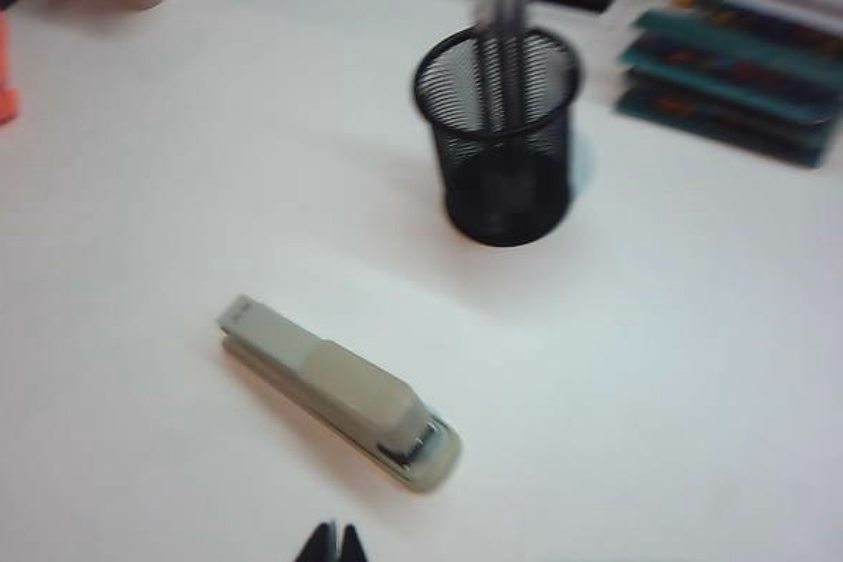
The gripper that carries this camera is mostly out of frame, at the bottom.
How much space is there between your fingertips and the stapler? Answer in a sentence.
That's about 21.5cm.
